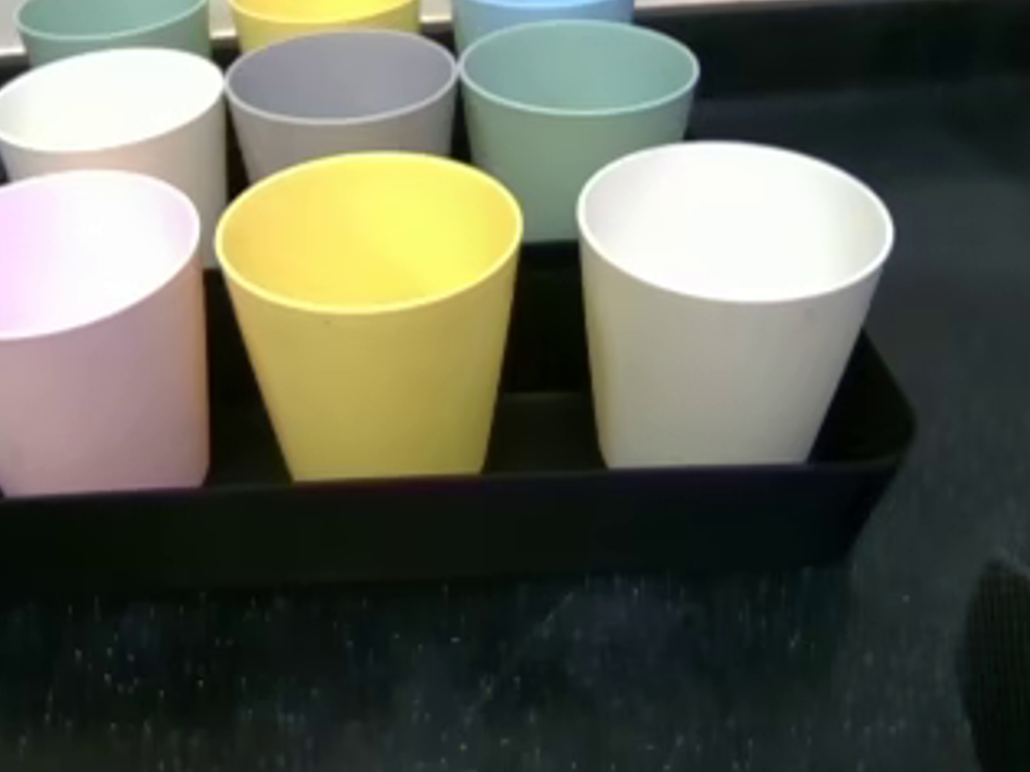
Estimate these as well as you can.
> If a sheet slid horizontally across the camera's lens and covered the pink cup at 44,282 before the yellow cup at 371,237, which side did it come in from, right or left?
left
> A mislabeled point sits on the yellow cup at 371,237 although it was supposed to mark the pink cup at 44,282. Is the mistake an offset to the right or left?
right
